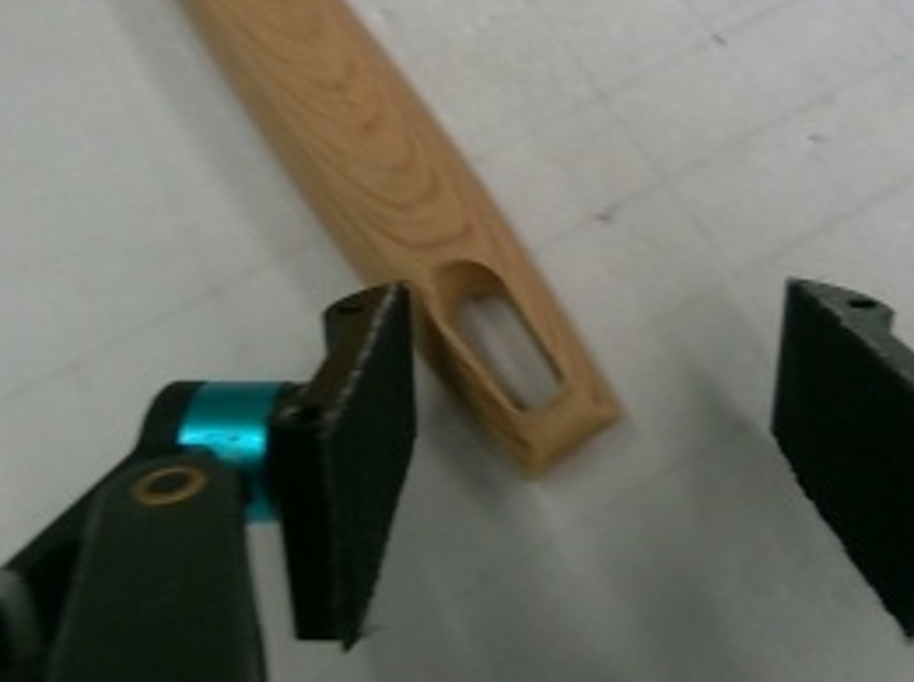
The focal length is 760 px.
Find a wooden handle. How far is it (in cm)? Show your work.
Position in the image: (362, 145)
Edge pixels: (313, 202), (431, 120)
Apparent size = sqrt((431 - 313)^2 + (202 - 120)^2) = 144 px
Actual size ≈ 2.1 cm
Distance from the camera = focal length * actual size / apparent size = 760 * 2.1 / 144 = 11.1 cm
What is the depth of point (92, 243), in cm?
12.3
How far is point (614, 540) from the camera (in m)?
0.103
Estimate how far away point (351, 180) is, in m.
0.106
